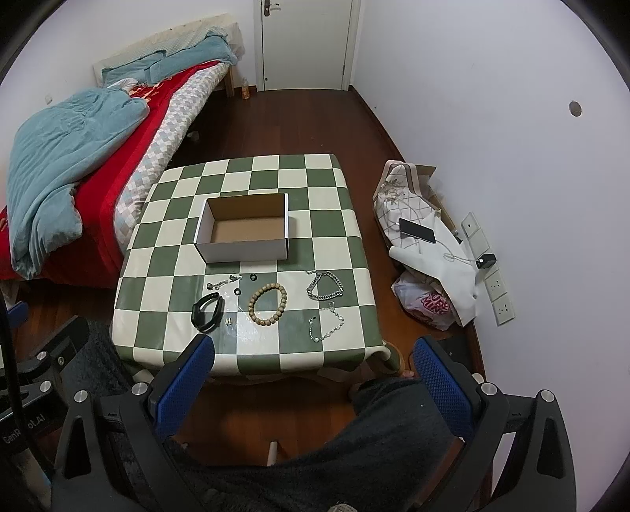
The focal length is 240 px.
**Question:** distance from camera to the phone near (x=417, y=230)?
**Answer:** roughly 34.1 inches

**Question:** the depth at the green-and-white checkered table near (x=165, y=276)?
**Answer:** roughly 18.0 inches

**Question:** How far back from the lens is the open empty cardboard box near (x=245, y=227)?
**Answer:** roughly 20.7 inches

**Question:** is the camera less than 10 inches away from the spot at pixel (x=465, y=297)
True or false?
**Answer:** false

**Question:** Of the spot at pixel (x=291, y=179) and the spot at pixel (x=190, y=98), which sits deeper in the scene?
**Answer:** the spot at pixel (x=190, y=98)

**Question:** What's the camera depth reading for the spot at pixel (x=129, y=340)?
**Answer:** roughly 14.9 inches

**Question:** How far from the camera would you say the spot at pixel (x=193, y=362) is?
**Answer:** roughly 3.3 inches

